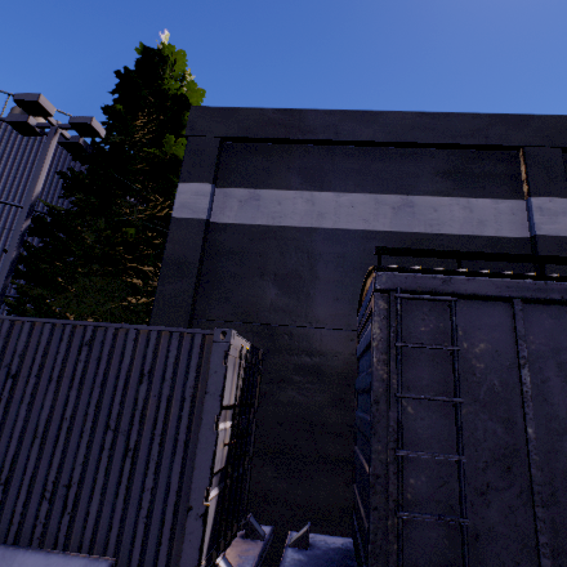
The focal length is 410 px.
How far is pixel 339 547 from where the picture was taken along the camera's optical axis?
6.31 m

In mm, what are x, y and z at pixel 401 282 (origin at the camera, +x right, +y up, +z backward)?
(1338, 28, -4635)

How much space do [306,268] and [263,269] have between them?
106cm

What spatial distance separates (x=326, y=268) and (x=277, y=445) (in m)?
4.07

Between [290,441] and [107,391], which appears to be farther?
[290,441]

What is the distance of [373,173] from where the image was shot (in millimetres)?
10639

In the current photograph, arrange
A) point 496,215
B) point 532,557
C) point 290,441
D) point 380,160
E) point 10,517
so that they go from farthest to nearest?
point 380,160, point 496,215, point 290,441, point 10,517, point 532,557

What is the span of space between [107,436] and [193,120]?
896 cm

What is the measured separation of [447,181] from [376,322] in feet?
24.0

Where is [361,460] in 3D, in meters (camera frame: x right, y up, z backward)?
(1.01, -2.22, -5.51)

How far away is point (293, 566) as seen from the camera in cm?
552

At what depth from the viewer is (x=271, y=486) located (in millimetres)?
9100

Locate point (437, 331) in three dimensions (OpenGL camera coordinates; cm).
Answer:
(169, -51, -453)

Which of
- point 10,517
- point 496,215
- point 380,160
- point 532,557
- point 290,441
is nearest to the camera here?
point 532,557

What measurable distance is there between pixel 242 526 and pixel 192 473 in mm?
2473

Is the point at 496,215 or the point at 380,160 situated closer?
the point at 496,215

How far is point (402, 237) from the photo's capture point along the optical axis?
33.2 ft

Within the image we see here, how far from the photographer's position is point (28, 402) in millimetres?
5214

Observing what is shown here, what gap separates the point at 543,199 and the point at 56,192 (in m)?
16.0

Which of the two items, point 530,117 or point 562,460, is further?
point 530,117

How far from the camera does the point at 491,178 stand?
1027cm

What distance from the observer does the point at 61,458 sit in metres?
5.02

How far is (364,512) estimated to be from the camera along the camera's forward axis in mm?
5145
